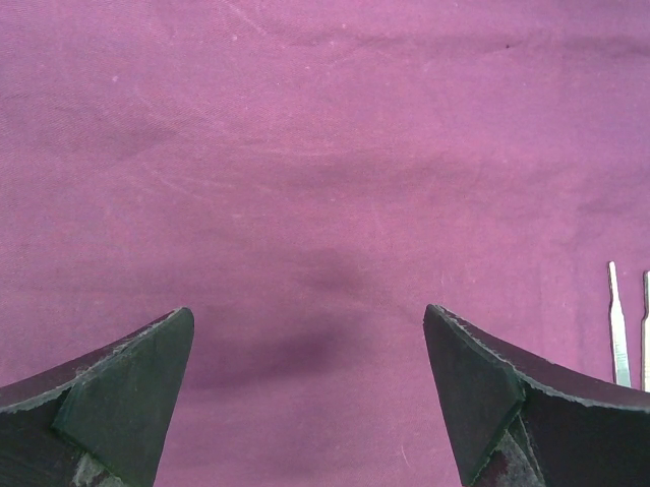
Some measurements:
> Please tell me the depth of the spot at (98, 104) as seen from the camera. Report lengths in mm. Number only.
170
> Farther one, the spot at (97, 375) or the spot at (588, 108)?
spot at (588, 108)
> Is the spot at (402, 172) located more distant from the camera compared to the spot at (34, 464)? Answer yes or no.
Yes.
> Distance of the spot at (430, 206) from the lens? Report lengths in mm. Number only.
205
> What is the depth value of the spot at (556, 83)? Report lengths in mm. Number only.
220
